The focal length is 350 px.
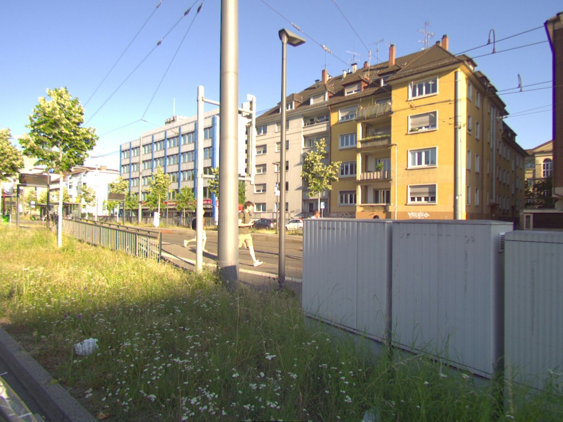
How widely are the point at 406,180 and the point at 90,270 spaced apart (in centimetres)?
3104

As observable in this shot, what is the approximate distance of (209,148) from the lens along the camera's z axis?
59599 mm

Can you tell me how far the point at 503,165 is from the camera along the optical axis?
1832 inches

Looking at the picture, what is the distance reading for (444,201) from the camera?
3189cm

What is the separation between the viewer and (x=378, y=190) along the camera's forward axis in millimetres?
38914

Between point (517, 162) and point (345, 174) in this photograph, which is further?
point (517, 162)

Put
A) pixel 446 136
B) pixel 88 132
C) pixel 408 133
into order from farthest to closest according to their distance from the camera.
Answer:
pixel 408 133 > pixel 446 136 > pixel 88 132

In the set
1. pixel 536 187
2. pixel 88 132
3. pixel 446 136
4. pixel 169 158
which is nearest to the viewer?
pixel 88 132

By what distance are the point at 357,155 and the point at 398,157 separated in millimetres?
4593

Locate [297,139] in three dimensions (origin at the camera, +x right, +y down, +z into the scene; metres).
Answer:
(2.13, -9.21, 46.52)

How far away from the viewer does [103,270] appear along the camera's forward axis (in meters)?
8.73

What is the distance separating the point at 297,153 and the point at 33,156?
37.5m

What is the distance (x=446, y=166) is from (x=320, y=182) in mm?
15438

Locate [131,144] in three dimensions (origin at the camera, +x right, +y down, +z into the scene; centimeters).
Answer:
(-3390, -1456, 7861)

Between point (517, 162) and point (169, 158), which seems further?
point (169, 158)

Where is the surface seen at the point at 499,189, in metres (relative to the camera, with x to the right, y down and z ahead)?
(27.70, -2.70, 45.05)

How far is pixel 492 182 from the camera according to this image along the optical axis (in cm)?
4115

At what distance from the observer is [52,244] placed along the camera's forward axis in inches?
447

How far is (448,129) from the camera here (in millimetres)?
31752

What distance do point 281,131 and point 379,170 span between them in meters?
37.6

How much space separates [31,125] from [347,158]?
34.4m

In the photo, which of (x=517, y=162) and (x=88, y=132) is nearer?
(x=88, y=132)

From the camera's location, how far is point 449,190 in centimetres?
3160
